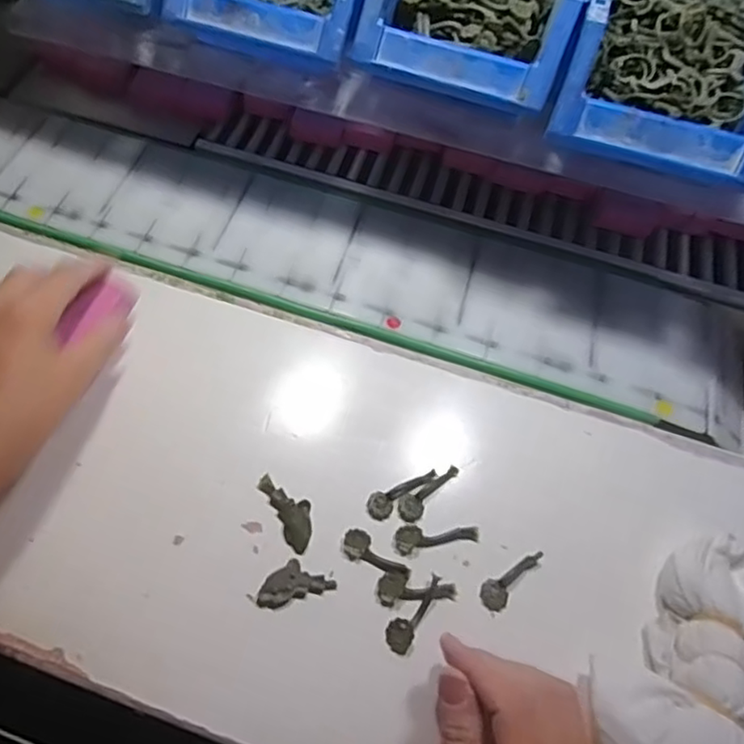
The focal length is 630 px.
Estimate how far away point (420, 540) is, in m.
0.379
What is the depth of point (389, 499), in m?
0.388
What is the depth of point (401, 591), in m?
0.358
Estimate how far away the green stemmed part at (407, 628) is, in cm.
35.4
